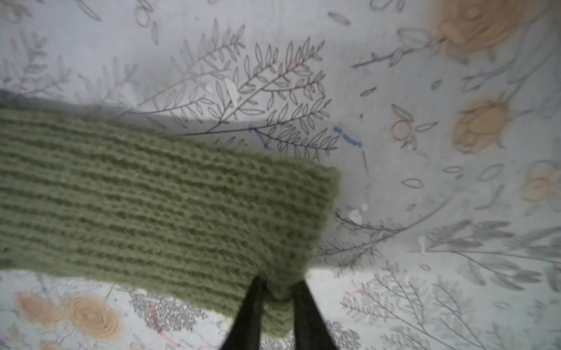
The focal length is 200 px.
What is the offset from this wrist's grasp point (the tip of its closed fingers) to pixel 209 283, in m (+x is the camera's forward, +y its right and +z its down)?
(0.003, -0.035, 0.000)

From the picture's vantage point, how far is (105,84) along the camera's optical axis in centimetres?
8.5

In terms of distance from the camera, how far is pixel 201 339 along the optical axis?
0.13 metres

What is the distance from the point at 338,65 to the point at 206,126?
0.193ft

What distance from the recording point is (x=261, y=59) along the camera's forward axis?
7.7 centimetres

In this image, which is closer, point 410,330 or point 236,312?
point 236,312

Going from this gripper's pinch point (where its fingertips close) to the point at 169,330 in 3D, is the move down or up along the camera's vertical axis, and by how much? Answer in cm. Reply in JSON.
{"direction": "down", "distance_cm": 4.6}

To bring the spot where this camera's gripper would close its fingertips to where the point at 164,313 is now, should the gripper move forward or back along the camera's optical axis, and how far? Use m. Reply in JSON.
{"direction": "forward", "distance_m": 0.030}

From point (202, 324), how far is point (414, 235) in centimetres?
13.3

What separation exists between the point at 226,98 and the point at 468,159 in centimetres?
10.4

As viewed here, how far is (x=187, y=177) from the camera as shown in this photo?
87 millimetres

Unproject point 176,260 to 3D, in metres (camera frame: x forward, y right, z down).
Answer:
(0.097, -0.050, 0.040)

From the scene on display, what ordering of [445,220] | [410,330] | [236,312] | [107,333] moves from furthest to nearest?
[107,333] → [410,330] → [445,220] → [236,312]

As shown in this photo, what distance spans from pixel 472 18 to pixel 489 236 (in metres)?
0.09

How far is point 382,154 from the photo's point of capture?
0.08 m

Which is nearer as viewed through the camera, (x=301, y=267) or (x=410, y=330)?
(x=301, y=267)

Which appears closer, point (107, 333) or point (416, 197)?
point (416, 197)

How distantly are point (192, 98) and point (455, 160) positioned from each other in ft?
0.37

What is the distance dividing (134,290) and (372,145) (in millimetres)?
155

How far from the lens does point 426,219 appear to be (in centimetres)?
9.1

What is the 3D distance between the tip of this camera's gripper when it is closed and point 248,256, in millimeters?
21

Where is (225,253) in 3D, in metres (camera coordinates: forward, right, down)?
(0.095, -0.025, 0.035)

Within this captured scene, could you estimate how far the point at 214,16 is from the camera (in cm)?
7.4

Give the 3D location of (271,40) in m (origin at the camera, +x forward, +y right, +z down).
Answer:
(0.075, -0.003, -0.048)

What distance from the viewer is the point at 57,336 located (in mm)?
142

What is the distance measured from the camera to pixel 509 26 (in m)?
0.07

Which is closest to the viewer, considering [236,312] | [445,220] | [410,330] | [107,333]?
[236,312]
